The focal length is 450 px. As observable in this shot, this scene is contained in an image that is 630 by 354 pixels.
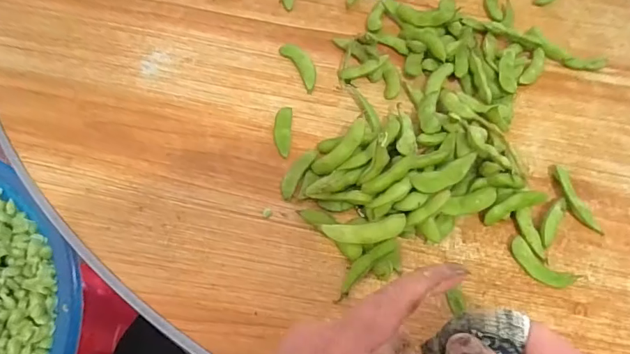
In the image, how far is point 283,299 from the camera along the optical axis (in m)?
0.284

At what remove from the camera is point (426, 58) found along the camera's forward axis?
1.269 feet

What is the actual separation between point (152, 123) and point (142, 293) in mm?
131

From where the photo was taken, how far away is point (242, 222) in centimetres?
30.9

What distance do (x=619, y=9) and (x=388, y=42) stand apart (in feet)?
0.845

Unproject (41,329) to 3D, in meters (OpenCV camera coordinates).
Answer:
(-0.233, 0.130, 0.382)

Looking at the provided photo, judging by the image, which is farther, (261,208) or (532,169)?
(532,169)

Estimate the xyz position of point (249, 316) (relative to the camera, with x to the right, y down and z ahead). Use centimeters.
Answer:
(-4.1, 8.6, 27.8)

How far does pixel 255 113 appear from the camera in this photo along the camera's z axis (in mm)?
356

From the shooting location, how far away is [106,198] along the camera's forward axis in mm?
307

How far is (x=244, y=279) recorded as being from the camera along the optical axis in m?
0.288

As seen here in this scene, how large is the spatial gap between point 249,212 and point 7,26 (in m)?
0.270

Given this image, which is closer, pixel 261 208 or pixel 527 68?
pixel 261 208

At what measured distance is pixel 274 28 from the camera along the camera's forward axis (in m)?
0.408

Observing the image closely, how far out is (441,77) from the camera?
377 mm

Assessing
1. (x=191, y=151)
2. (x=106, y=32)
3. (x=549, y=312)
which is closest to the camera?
(x=549, y=312)

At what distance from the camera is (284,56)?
1.278 ft

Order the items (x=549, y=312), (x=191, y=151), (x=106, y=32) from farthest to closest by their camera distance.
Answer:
(x=106, y=32) → (x=191, y=151) → (x=549, y=312)

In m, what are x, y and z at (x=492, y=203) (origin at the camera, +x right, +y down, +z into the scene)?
(0.124, 0.018, 0.313)

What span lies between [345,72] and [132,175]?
186 millimetres

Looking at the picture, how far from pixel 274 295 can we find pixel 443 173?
139mm

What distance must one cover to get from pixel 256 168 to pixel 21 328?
247mm
